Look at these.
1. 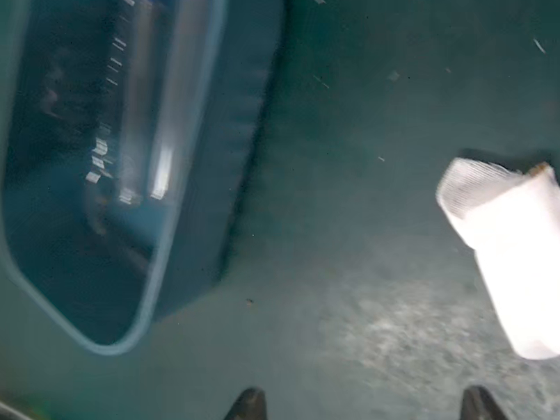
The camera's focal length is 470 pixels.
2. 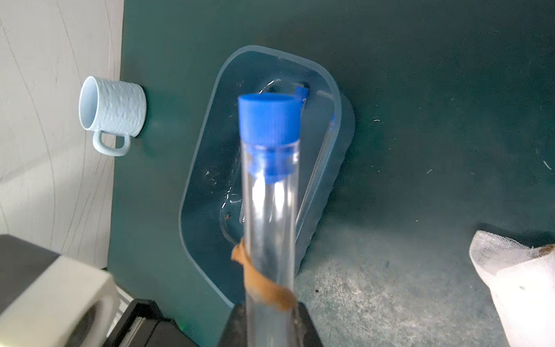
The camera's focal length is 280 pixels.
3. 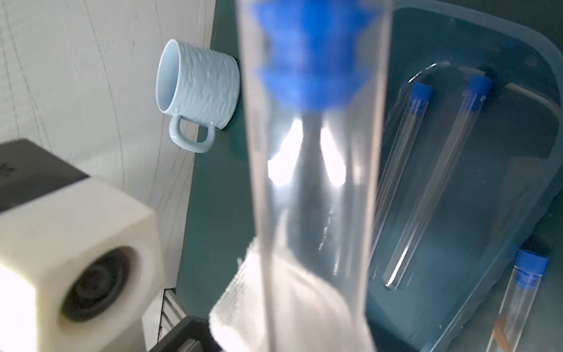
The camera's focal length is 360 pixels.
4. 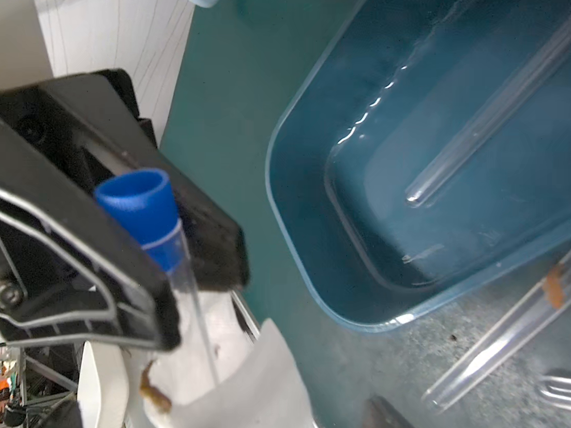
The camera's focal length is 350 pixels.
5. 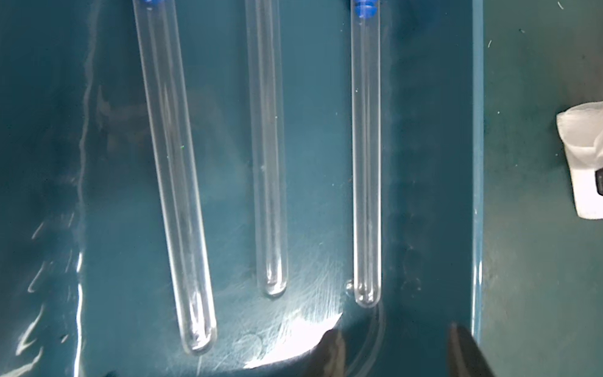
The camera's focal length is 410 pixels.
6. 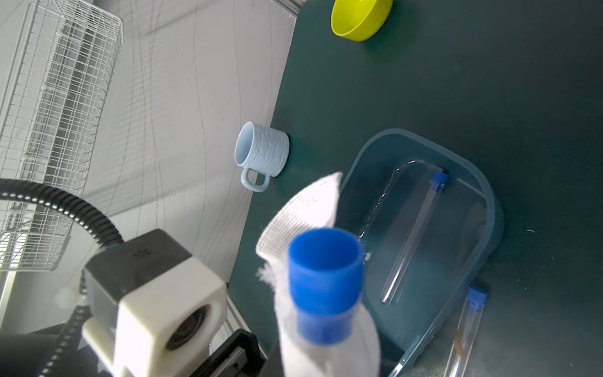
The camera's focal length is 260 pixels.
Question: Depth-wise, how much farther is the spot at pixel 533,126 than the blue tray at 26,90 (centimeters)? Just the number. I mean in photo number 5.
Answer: 9.8

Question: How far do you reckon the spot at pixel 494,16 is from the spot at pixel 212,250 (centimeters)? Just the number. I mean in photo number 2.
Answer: 35.1

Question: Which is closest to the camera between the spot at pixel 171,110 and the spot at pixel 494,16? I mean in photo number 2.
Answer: spot at pixel 494,16

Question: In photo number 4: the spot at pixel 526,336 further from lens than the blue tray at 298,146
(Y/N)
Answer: N

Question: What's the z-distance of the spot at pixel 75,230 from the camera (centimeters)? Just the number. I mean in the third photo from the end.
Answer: 6.7

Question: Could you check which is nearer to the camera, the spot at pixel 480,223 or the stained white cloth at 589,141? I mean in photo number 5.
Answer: spot at pixel 480,223

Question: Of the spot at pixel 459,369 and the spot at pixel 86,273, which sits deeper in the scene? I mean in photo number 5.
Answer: spot at pixel 86,273

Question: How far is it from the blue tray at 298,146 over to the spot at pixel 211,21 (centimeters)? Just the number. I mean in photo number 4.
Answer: 31.2

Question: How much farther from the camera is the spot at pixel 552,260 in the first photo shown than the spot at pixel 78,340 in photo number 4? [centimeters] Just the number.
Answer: 11.7

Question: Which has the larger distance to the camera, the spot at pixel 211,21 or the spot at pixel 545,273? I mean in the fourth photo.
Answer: spot at pixel 211,21

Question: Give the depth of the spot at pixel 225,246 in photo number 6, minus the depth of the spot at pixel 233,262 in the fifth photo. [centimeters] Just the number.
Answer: 49.3

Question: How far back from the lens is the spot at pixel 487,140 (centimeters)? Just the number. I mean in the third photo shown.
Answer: 23.9

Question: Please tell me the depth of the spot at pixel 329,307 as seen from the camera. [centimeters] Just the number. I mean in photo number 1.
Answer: 28.6

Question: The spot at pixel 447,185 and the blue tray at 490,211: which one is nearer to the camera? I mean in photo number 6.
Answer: blue tray at 490,211

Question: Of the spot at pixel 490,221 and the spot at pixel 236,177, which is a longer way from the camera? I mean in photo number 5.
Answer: spot at pixel 490,221

